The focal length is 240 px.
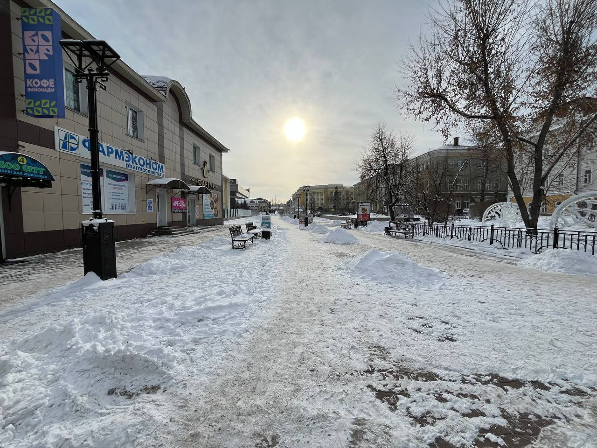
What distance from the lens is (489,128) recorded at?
14000 millimetres

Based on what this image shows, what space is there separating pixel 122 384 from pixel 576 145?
24.4 m

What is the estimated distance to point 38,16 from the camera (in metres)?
8.72

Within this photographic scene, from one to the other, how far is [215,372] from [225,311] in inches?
65.3

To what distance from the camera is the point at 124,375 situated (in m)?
2.69

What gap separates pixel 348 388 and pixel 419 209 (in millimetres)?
40221

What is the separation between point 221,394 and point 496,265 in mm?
10087

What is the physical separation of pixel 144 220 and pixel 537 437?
18452mm

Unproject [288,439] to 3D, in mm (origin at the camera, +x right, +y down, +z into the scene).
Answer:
(-75, 1696, 1906)

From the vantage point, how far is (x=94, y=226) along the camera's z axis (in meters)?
5.87

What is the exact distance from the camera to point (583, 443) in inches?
73.8

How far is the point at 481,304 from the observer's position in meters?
4.80

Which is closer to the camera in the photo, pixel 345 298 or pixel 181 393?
pixel 181 393

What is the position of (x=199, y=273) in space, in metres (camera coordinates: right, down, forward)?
(-2.81, 1.40, 6.89)

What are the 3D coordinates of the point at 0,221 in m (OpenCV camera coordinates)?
(-10.07, -0.09, 8.18)

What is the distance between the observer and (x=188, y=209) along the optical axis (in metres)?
22.4

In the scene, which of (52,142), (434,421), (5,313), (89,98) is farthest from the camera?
(52,142)

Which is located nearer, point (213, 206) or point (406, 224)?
point (406, 224)

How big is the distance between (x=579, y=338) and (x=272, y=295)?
4.95m

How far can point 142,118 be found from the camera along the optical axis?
15.7 meters

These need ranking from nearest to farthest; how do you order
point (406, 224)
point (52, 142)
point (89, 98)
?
point (89, 98), point (52, 142), point (406, 224)

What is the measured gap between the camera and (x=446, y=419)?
2.11 meters

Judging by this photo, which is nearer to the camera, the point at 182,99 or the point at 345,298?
the point at 345,298
